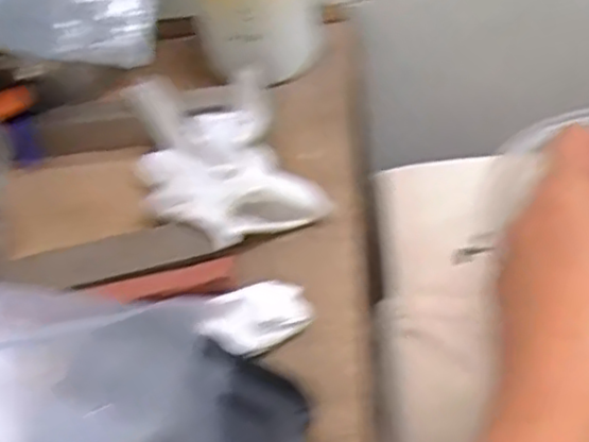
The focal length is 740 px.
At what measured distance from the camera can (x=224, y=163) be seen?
413 millimetres

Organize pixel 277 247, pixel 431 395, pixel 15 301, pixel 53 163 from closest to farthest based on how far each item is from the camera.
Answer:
pixel 15 301
pixel 431 395
pixel 277 247
pixel 53 163

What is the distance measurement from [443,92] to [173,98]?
0.21 meters

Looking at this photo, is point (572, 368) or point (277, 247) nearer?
point (572, 368)

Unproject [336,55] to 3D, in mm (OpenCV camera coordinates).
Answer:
(28, -109, 486)

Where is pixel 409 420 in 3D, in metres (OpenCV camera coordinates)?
(0.054, 0.093, 0.343)

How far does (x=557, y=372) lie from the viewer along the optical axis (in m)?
0.20

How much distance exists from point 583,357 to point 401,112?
363 mm

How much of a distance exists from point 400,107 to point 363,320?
0.763ft

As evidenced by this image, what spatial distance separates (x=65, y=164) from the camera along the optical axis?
0.44m

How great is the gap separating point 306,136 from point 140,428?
0.670 feet

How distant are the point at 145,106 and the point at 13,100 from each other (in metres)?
0.08

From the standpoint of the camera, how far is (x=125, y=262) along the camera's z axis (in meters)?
0.37

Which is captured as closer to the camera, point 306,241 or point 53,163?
point 306,241

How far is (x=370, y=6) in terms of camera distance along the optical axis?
51.1 cm

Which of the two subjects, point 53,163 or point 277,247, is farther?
point 53,163

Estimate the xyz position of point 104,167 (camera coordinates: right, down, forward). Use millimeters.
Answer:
(-112, -32, 439)

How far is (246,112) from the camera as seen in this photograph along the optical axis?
0.42 meters

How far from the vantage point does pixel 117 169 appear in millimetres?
439

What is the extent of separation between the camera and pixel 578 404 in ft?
0.63

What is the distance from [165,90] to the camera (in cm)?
42.2

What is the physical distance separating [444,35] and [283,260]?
0.23 m

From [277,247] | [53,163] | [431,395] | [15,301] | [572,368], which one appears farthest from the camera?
[53,163]
